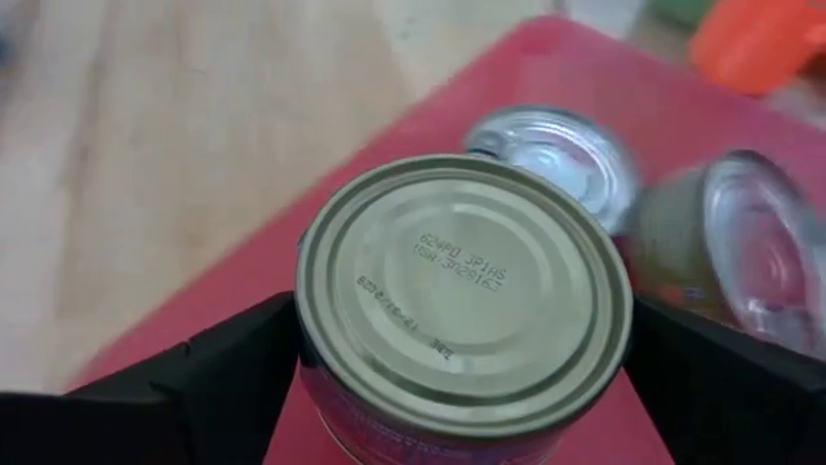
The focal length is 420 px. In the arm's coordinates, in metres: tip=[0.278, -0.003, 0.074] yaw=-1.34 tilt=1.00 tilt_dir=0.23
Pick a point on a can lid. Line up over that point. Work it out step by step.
Can lid: pixel (764, 231)
Going straight down, the gripper lands at: (456, 305)
Error right in the image ≈ 0.121 m
Error up in the image ≈ 0.044 m
Image right, in the arm's axes = (cos(yaw), sin(yaw)) = (cos(-1.34), sin(-1.34)) = (0.229, -0.973)
Image up, in the arm's axes = (-sin(yaw), cos(yaw)) = (0.973, 0.229)
Move = error right · image right + error up · image up = 0.121 · (0.229, -0.973) + 0.044 · (0.973, 0.229) = (0.071, -0.108) m
Goal = tip + move = (0.278, -0.003) + (0.071, -0.108) = (0.349, -0.111) m
Length of the move = √(0.071² + (-0.108)²) = 0.129 m
Lined up already (within 0.02 m)? 0.129 ≥ 0.02, so no
